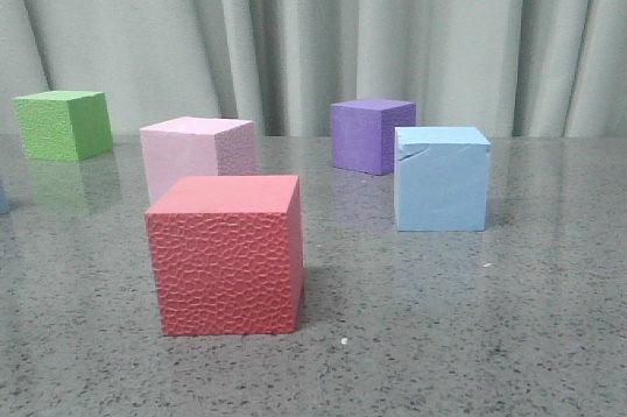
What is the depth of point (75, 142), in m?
0.566
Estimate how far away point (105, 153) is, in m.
0.609
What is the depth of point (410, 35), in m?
0.728
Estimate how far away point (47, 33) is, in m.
0.683
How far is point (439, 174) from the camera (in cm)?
37.6
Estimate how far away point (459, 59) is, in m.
0.682
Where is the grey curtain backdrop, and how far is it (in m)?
(540, 68), 0.686 m
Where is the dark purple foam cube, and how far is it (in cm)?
(361, 131), 52.3 cm
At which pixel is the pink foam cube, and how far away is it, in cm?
(173, 148), 41.4 cm
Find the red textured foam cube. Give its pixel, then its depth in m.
(224, 251), 0.249 m
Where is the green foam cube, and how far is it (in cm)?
(54, 125), 56.0 cm
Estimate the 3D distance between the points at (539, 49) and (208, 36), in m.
0.410
